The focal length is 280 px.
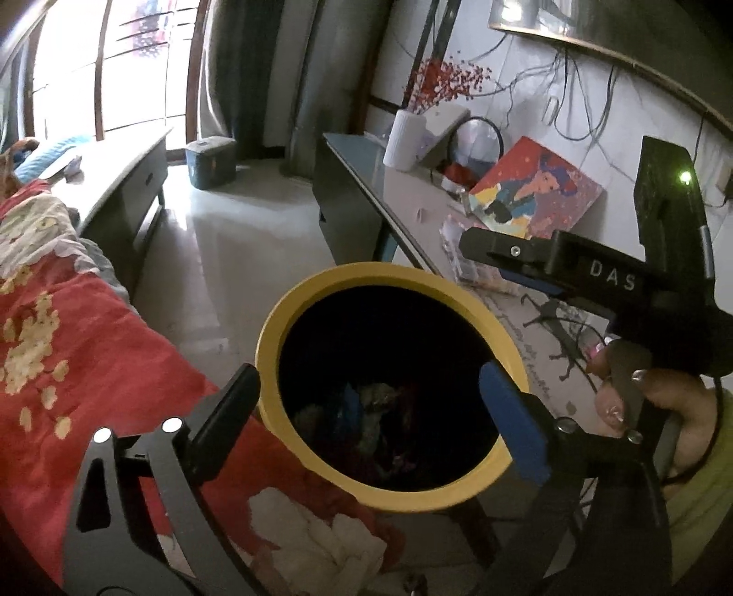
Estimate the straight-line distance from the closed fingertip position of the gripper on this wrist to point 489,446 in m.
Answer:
0.186

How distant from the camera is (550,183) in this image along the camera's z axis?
0.568 m

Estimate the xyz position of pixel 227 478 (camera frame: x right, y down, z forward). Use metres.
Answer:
(-0.064, 0.086, 0.098)

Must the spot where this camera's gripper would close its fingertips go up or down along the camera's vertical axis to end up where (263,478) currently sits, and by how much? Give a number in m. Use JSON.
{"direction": "down", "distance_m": 0.055}

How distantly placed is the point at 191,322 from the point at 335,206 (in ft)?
2.072

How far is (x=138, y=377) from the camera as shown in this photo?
0.117 m

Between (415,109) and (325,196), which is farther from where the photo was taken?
(325,196)

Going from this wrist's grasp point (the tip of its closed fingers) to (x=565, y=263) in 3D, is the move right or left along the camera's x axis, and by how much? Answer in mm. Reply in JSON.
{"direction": "right", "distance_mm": 78}

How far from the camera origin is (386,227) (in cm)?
65.7

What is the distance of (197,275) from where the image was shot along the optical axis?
928mm

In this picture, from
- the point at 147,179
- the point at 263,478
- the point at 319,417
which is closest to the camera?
the point at 263,478

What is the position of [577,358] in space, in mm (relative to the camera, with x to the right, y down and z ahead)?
(402, 127, 417)

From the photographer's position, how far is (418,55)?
967 millimetres

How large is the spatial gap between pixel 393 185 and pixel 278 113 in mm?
1367

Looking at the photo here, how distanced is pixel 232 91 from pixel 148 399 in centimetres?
178.0

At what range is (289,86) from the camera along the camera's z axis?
1423 millimetres

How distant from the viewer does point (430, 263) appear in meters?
0.517

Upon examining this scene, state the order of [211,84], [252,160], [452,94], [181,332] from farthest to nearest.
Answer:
[252,160] > [211,84] > [181,332] > [452,94]

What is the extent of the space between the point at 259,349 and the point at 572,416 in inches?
17.94

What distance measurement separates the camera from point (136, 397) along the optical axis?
107 mm

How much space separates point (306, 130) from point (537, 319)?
5.057 feet

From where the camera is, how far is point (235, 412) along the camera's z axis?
0.081 metres

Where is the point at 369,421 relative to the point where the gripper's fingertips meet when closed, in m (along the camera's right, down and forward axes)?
(0.005, 0.152, 0.247)

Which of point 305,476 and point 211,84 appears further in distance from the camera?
point 211,84

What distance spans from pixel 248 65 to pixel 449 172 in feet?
4.547

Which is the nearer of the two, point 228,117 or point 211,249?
point 211,249

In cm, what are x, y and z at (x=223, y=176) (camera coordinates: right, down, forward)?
(-82.6, -66.6, 138.5)
